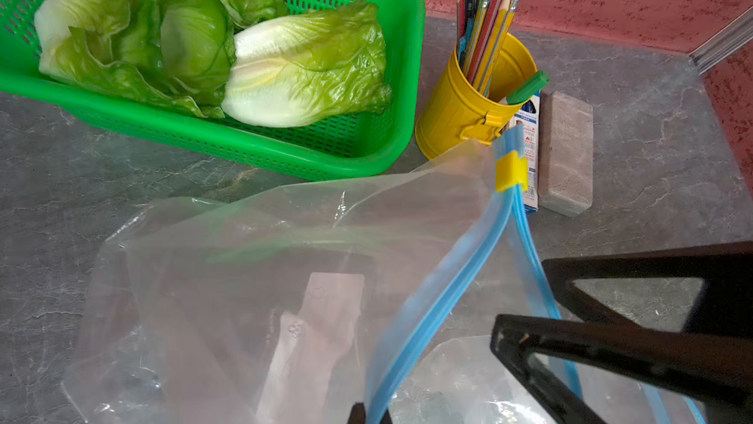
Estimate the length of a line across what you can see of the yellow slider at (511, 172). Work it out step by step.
Physical span ≈ 1.2 cm
Opposite edges: (511, 151), (511, 187)
Span in pixels = 187 - 151 = 36 px
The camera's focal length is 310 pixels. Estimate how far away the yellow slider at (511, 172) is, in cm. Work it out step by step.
Depth = focal length × physical span / span in pixels = 310 × 1.2 / 36 = 10.3 cm
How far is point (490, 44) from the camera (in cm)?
26.6
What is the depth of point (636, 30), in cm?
55.9
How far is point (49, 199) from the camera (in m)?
0.295
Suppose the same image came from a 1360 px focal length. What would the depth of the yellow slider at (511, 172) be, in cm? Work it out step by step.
Depth = focal length × physical span / span in pixels = 1360 × 1.2 / 36 = 45.3 cm
